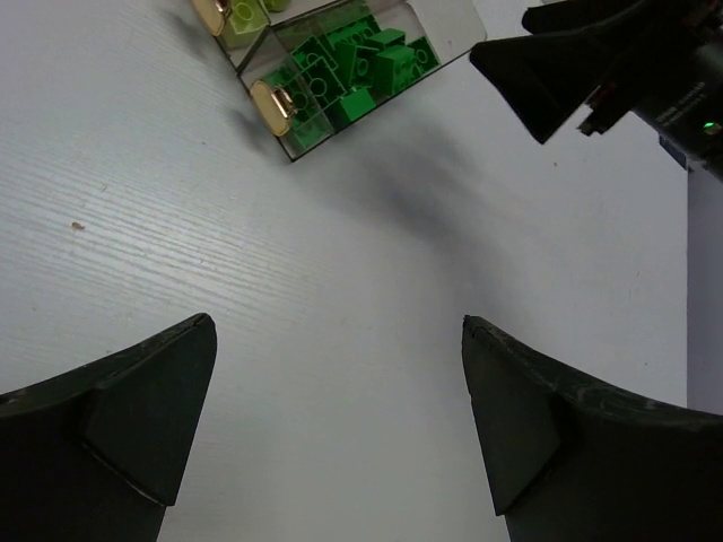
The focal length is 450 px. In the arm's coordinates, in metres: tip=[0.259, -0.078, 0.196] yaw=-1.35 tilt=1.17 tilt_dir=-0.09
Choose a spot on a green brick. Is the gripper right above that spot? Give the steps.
Green brick: at (388, 38)
Going straight down, the gripper lands at: (187, 340)
Gap right in the picture ≈ 0.135 m
Gap up in the picture ≈ 0.258 m
Picture right, in the arm's axes = (cos(yaw), sin(yaw)) = (cos(-1.35), sin(-1.35)) = (0.219, -0.976)
Picture up, in the arm's axes = (-sin(yaw), cos(yaw)) = (0.976, 0.219)
Move = gap right · picture right + gap up · picture up = 0.135 · (0.219, -0.976) + 0.258 · (0.976, 0.219) = (0.281, -0.075) m
New position = tip + move = (0.259, -0.078) + (0.281, -0.075) = (0.540, -0.153) m
Length of the move = √(0.281² + (-0.075)²) = 0.291 m
Lined up (within 0.02 m)? 0.291 ≥ 0.02, so no
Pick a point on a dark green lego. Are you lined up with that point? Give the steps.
Dark green lego: at (392, 67)
Going straight down, the gripper lands at: (187, 340)
Gap right in the picture ≈ 0.132 m
Gap up in the picture ≈ 0.224 m
Picture right, in the arm's axes = (cos(yaw), sin(yaw)) = (cos(-1.35), sin(-1.35)) = (0.219, -0.976)
Picture up, in the arm's axes = (-sin(yaw), cos(yaw)) = (0.976, 0.219)
Move = gap right · picture right + gap up · picture up = 0.132 · (0.219, -0.976) + 0.224 · (0.976, 0.219) = (0.248, -0.080) m
New position = tip + move = (0.259, -0.078) + (0.248, -0.080) = (0.507, -0.158) m
Length of the move = √(0.248² + (-0.080)²) = 0.261 m
Lined up (within 0.02 m)? 0.261 ≥ 0.02, so no
